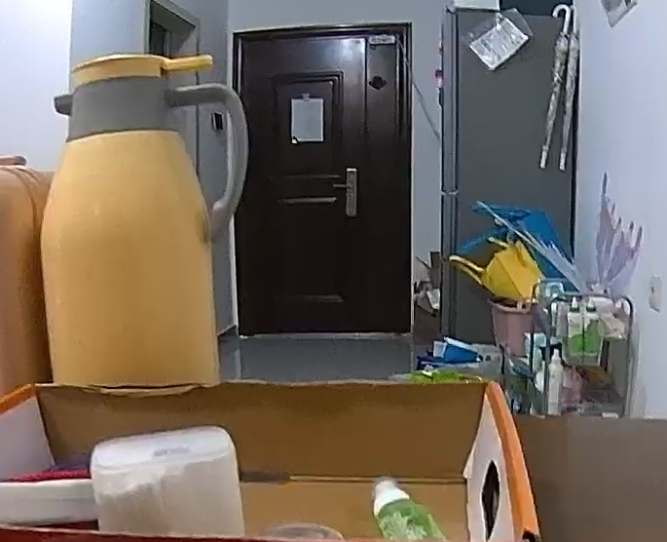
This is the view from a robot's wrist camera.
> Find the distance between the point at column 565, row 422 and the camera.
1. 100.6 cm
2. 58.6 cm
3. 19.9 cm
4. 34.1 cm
2. 58.6 cm
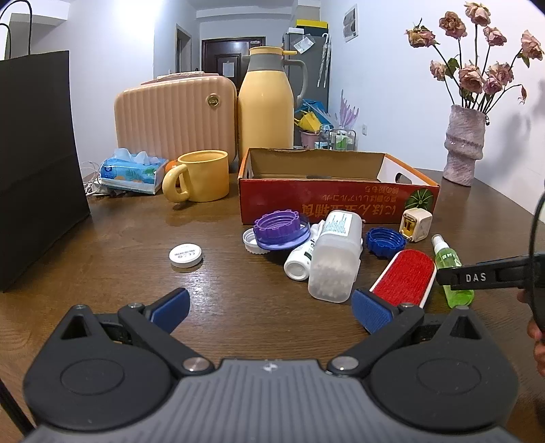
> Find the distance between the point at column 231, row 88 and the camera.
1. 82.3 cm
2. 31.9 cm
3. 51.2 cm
3. 51.2 cm
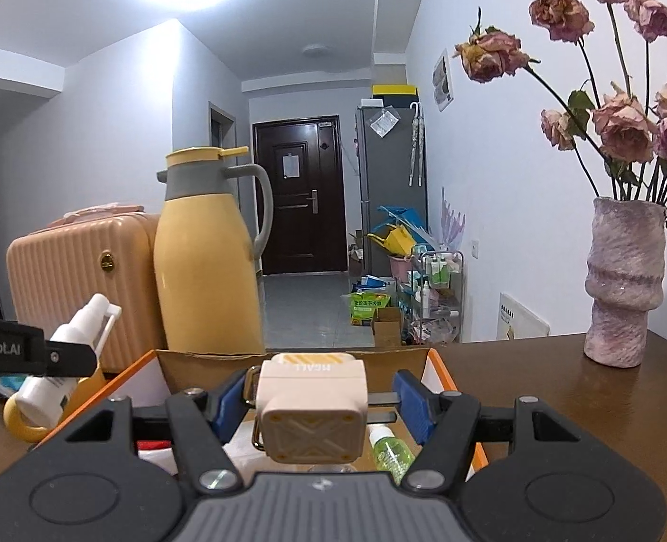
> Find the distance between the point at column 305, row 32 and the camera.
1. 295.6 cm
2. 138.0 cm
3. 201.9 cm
1. 295.6 cm
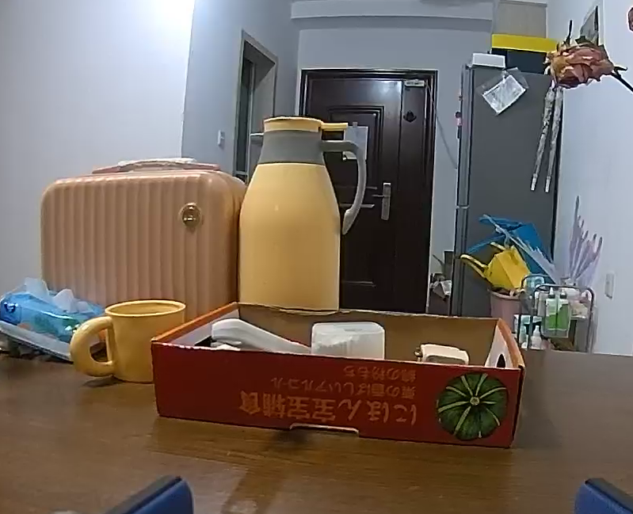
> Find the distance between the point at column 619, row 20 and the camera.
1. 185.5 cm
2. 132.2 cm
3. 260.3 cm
1. 185.5 cm
